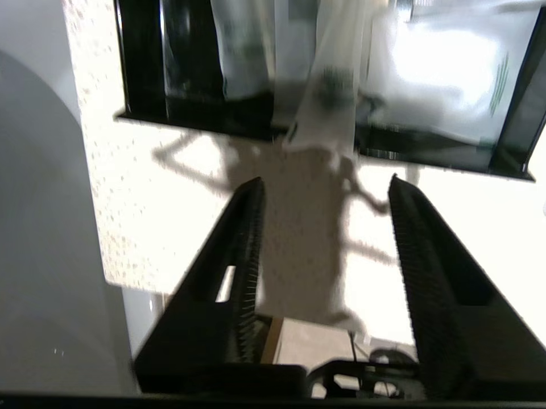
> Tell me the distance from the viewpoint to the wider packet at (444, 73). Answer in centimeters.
about 17.2cm
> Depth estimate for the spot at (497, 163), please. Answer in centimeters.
about 17.4cm
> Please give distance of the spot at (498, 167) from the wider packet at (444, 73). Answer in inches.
about 2.0in
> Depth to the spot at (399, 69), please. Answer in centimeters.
about 17.4cm
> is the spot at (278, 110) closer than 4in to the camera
no
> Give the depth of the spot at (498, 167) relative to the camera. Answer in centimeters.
about 17.0cm
